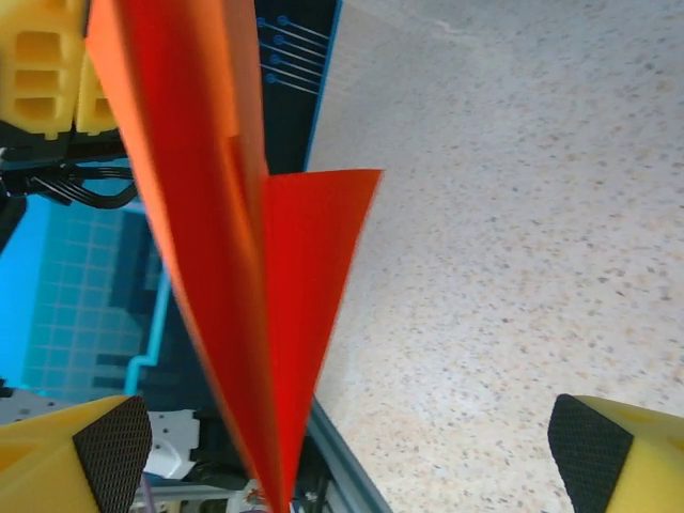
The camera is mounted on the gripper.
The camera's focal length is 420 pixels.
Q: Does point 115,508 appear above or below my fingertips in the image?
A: below
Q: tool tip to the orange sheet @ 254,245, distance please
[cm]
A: 4.3
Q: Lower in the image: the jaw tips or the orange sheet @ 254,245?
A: the jaw tips
